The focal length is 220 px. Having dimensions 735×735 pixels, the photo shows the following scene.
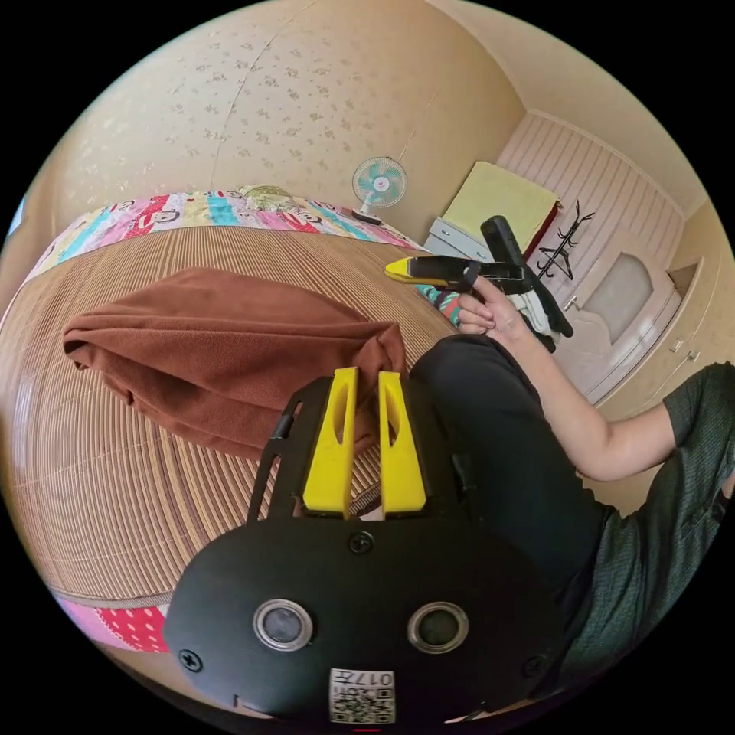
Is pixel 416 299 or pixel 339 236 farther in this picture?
pixel 339 236

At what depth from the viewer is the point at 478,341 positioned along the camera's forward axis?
0.276 m

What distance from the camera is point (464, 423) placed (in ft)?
0.713

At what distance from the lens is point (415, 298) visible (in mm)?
701

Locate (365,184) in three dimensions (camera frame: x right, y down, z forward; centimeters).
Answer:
(-3.3, -141.0, 123.2)

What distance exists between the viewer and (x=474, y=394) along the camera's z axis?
8.88 inches

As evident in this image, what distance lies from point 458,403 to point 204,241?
0.805 meters

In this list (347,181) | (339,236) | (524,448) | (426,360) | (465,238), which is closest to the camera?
(524,448)

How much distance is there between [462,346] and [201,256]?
26.18 inches

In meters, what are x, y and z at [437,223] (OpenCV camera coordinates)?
(0.775, -1.727, 2.057)

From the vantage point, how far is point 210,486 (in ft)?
0.566

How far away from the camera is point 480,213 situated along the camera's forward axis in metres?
1.777

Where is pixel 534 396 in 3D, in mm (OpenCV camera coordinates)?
(219, 30, 239)

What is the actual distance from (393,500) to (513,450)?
20.2 centimetres

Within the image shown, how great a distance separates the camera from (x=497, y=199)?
1.604 meters

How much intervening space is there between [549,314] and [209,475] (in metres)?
1.165

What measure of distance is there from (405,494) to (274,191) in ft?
5.433

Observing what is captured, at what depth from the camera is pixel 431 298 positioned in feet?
2.366

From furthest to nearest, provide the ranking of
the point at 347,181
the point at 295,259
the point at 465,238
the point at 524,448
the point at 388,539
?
the point at 465,238 > the point at 347,181 > the point at 295,259 > the point at 524,448 > the point at 388,539

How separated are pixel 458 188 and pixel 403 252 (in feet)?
5.697

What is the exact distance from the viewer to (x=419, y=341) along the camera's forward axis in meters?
0.527

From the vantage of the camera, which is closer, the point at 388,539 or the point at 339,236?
the point at 388,539
